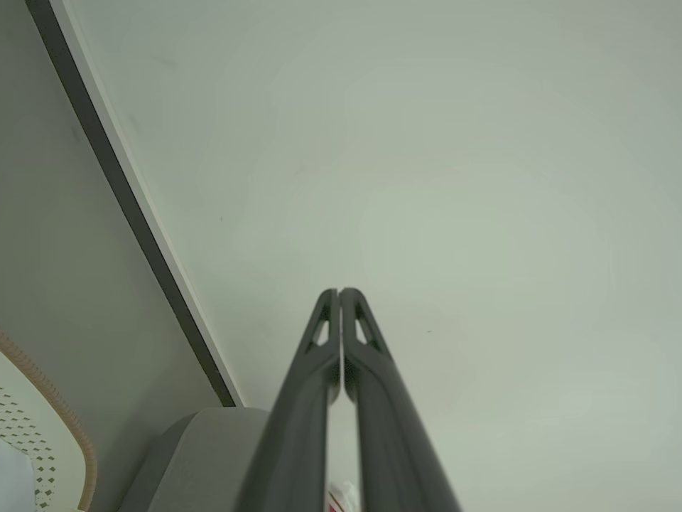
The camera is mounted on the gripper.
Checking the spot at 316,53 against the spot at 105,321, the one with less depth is the spot at 316,53.
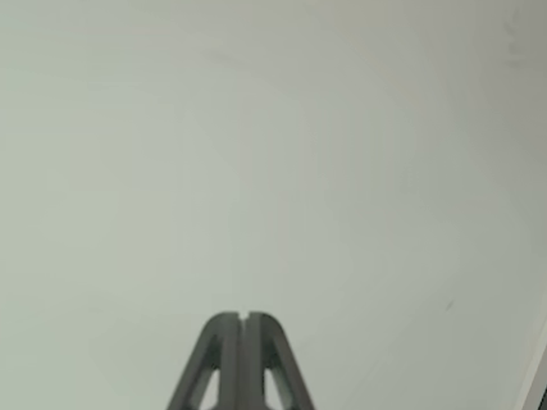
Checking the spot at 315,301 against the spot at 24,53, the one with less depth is the spot at 24,53.
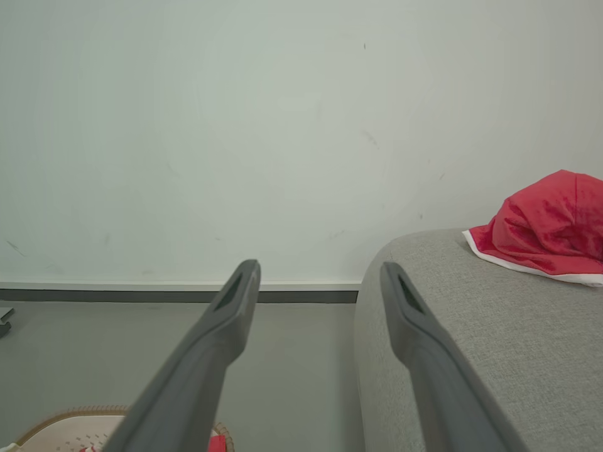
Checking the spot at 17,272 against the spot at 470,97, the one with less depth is the spot at 470,97.
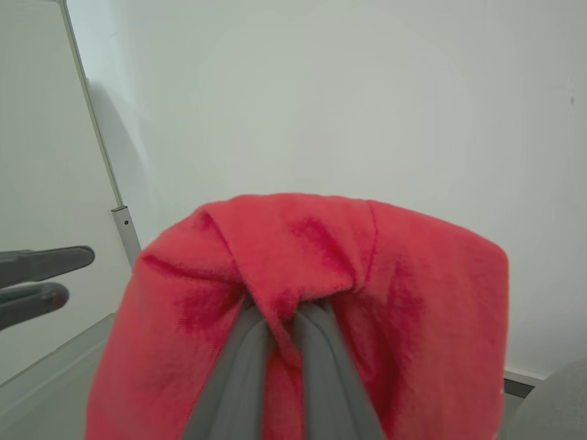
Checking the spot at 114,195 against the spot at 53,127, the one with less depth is the spot at 53,127.
